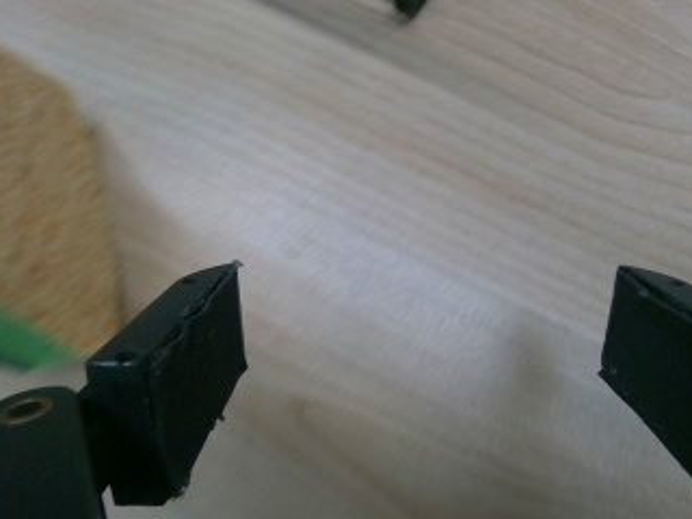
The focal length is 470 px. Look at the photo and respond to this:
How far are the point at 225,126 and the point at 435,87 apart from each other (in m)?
0.066

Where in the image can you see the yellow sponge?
(11, 217)

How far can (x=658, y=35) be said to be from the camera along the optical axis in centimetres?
14.4

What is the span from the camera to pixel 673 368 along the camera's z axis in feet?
0.236

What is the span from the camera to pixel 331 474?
11.7cm

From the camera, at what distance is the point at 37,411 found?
0.217 ft

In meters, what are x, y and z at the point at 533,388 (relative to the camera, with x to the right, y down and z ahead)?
(0.049, 0.034, 0.119)

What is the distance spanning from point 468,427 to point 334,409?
35mm

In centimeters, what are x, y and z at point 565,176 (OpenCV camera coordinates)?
(6.5, -2.5, 13.4)

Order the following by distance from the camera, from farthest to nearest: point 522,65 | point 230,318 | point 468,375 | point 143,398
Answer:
point 522,65 → point 468,375 → point 230,318 → point 143,398

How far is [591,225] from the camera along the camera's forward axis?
129 millimetres

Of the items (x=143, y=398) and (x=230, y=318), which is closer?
(x=143, y=398)

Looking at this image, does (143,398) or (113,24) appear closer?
(143,398)

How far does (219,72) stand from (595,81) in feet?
0.390

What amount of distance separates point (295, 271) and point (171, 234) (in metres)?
0.038

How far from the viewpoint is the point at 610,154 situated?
13.4cm

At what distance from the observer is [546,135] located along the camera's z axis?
5.42 inches

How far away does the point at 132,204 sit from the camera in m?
0.142
